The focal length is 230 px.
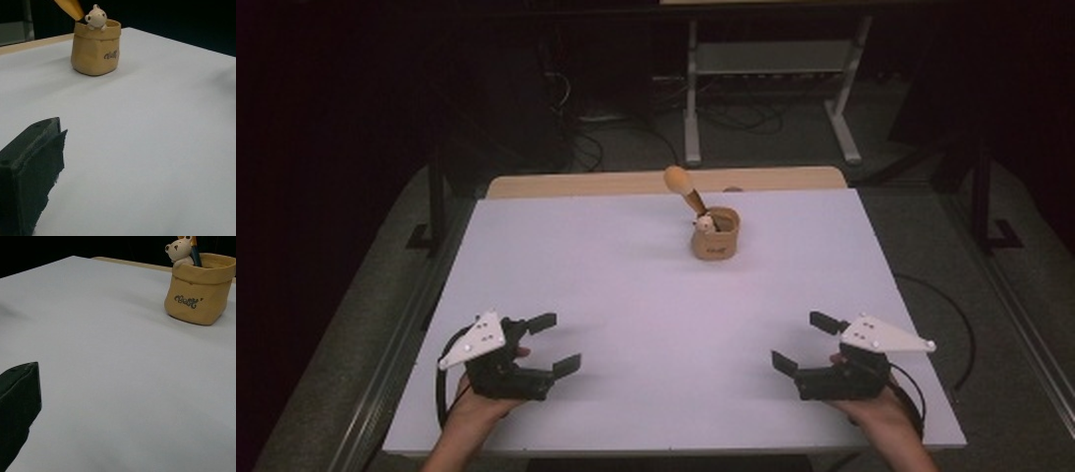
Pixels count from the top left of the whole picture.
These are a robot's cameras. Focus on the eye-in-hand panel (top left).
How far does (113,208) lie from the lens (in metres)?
0.187

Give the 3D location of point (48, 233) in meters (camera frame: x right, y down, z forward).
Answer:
(-0.049, 0.081, 0.168)

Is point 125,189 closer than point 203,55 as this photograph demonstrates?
Yes

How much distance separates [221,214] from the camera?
0.189 meters

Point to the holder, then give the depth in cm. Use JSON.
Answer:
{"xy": [96, 47], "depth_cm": 36.3}

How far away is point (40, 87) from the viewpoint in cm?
34.3

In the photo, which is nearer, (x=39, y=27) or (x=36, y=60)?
(x=36, y=60)

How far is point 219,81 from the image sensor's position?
0.413 metres

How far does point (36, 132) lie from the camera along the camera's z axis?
0.080 m

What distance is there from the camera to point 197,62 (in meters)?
0.487

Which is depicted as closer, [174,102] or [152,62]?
[174,102]

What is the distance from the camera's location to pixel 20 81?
350 millimetres

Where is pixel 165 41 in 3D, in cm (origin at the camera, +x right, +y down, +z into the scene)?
(12.5, -20.0, 59.7)

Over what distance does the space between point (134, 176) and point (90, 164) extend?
44 millimetres

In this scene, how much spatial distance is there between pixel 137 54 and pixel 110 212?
380 millimetres

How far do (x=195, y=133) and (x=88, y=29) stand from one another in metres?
0.218

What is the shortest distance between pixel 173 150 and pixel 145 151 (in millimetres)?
31

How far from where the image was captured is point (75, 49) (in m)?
0.378
